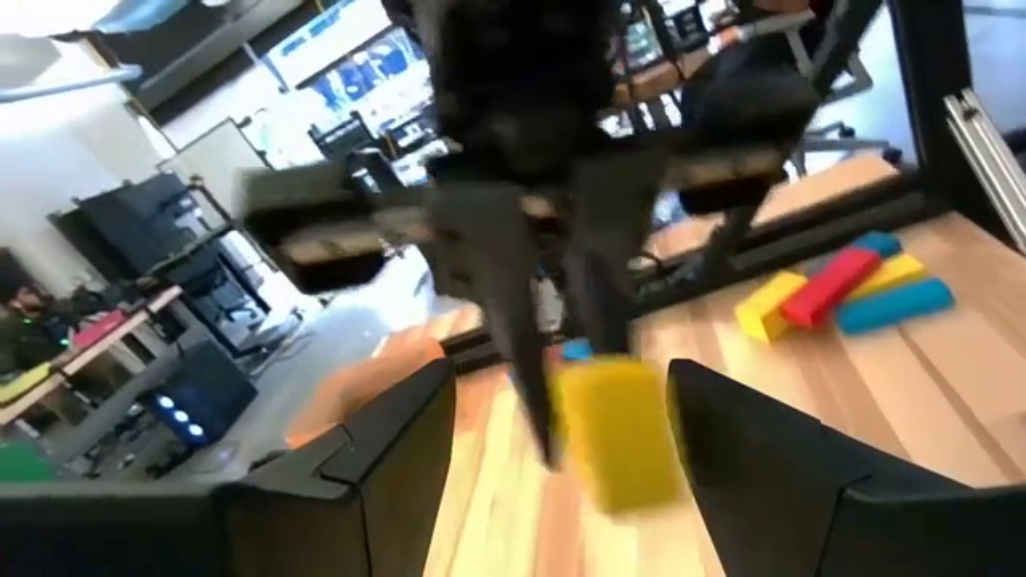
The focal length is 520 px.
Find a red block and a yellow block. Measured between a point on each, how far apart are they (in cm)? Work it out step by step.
Red block: at (807, 310), depth ≈ 42.9 cm
Yellow block: at (760, 319), depth ≈ 44.7 cm
Gap across the image ≈ 3.2 cm
Depth gap = 44.7 − 42.9 = 1.8 cm
Distance = √(gap across the image² + depth gap²) = √(3.2² + 1.8²) = 3.7 cm
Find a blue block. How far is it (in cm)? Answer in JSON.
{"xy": [924, 297], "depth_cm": 39.3}
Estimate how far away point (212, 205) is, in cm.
440.1
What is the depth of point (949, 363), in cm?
35.0
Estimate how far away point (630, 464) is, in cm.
9.1
